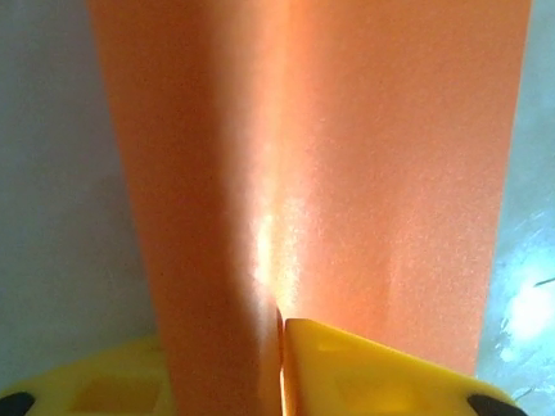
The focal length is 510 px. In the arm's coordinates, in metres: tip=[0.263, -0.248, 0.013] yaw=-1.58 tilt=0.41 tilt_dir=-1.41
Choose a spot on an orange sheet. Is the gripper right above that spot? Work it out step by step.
Orange sheet: pixel (308, 12)
Where the gripper would land: (245, 337)
Offset right in the picture ≈ 0.007 m
Offset up in the picture ≈ 0.059 m
Picture right, in the arm's axes = (cos(yaw), sin(yaw)) = (cos(-1.58), sin(-1.58)) = (-0.009, -1.000)
Picture up, in the arm's axes = (-sin(yaw), cos(yaw)) = (1.000, -0.009)
Move = offset right * picture right + offset up * picture up = 0.007 * (-0.009, -1.000) + 0.059 * (1.000, -0.009) = (0.059, -0.008) m
Target = tip + move = (0.263, -0.248) + (0.059, -0.008) = (0.322, -0.256) m
Distance to move = sqrt(0.059^2 + (-0.008)^2) = 0.060 m
Lined up (within 0.02 m)? 0.060 >= 0.02, so no
